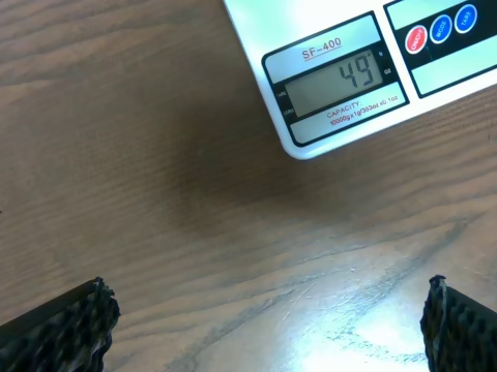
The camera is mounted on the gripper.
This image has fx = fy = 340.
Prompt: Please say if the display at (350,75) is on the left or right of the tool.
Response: right

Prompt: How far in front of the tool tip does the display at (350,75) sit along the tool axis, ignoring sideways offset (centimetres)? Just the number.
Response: 12.2

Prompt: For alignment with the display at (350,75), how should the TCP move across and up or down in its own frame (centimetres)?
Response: right by 4.5, up by 4.6

